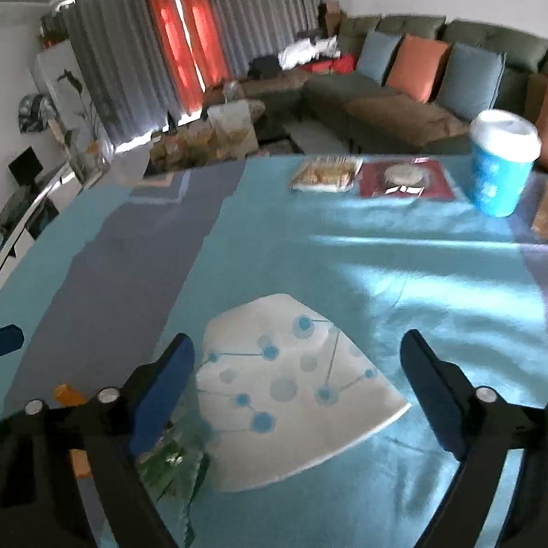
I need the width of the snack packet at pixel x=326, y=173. 6cm
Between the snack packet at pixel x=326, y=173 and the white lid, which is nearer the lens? the white lid
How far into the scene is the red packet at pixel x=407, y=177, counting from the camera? 24cm
